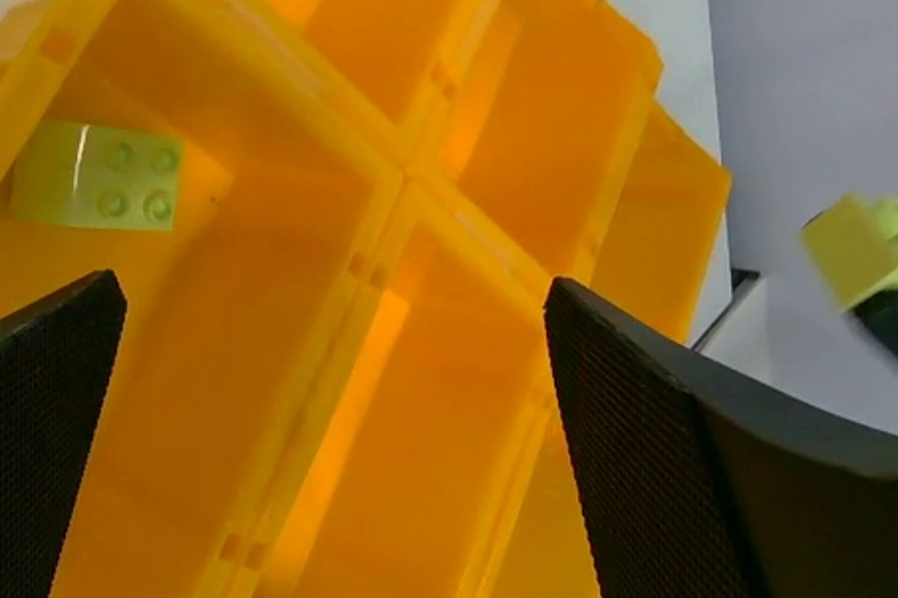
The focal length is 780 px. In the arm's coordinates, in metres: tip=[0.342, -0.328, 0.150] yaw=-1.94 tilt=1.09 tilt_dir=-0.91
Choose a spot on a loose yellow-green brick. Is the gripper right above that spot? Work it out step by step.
Loose yellow-green brick: at (102, 177)
Where the gripper would land: (46, 243)
Gap right in the image ≈ 0.009 m
Gap up in the image ≈ 0.022 m
Image right, in the arm's axes = (cos(yaw), sin(yaw)) = (cos(-1.94), sin(-1.94)) = (-0.361, -0.933)
Image up, in the arm's axes = (-sin(yaw), cos(yaw)) = (0.933, -0.361)
Move = gap right * image right + gap up * image up = 0.009 * (-0.361, -0.933) + 0.022 * (0.933, -0.361) = (0.017, -0.016) m
Goal = tip + move = (0.342, -0.328) + (0.017, -0.016) = (0.359, -0.344) m
Distance to move = sqrt(0.017^2 + (-0.016)^2) = 0.023 m
Lined up (within 0.02 m)? 0.023 >= 0.02, so no
